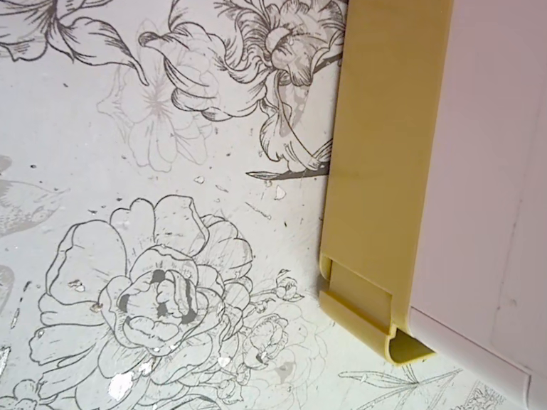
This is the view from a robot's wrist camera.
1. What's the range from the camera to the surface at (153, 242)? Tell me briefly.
It's 235 millimetres away.
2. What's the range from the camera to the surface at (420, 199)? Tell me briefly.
It's 212 millimetres away.
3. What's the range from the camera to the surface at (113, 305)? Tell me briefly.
It's 232 millimetres away.
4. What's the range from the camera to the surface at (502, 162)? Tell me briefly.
It's 176 millimetres away.
